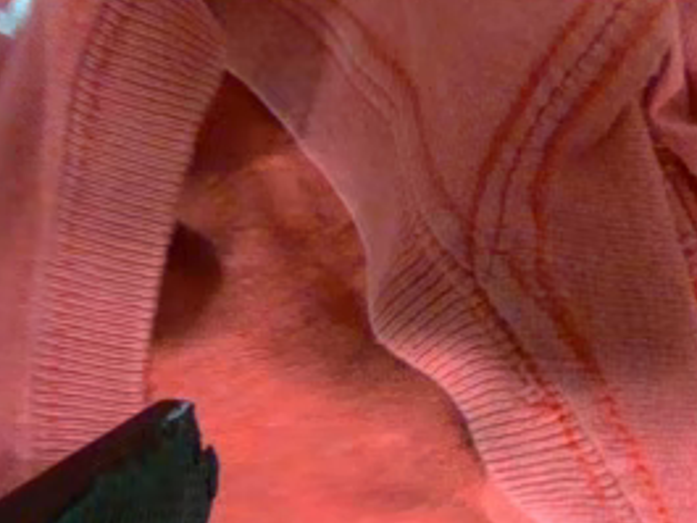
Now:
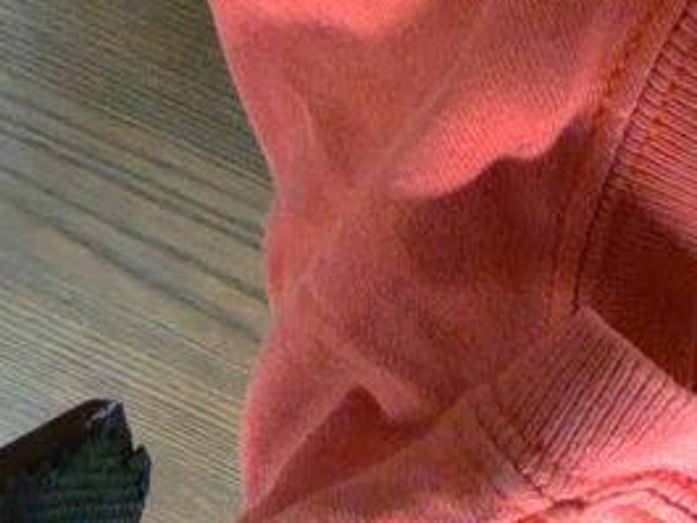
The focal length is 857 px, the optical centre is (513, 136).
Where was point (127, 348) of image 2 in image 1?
out of view
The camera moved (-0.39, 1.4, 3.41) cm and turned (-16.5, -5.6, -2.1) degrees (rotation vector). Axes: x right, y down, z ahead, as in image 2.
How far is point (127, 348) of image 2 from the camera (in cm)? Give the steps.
In image 1: out of view, so can't triangulate
Depth by eye ≈ 19.9 cm
